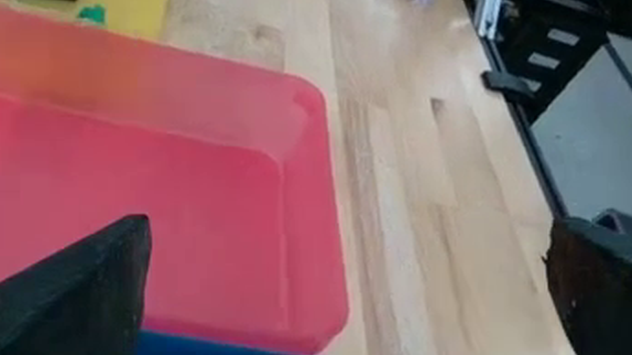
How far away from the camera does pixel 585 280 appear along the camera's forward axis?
0.097 m

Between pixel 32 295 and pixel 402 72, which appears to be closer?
pixel 32 295

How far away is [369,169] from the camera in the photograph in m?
0.465

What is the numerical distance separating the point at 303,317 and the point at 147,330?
0.353ft

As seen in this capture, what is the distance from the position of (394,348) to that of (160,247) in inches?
6.03

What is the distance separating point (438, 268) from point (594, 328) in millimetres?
333

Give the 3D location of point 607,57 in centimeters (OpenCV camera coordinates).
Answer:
(146.5, -60.7, 300.8)

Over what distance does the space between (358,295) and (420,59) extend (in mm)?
301

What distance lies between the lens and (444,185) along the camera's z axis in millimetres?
485

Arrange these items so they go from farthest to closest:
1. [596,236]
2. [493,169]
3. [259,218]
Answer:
1. [493,169]
2. [259,218]
3. [596,236]

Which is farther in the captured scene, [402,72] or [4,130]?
[402,72]

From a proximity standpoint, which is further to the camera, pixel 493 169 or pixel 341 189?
pixel 493 169

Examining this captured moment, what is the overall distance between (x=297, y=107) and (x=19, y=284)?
1.091 feet

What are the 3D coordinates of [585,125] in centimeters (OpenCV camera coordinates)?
(111.4, -22.0, 249.7)

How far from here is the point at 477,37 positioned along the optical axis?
0.676 metres

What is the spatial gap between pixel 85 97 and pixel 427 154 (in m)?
0.276

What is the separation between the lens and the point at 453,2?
2.346ft

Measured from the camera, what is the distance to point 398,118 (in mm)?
523

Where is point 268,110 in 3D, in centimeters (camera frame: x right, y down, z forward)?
(-3.3, -4.6, 40.7)

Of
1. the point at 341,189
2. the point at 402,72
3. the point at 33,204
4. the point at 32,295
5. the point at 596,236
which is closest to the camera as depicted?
the point at 32,295

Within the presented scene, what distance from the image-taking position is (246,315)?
0.345 meters

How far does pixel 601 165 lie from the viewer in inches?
92.23

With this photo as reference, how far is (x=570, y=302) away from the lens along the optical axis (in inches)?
4.01
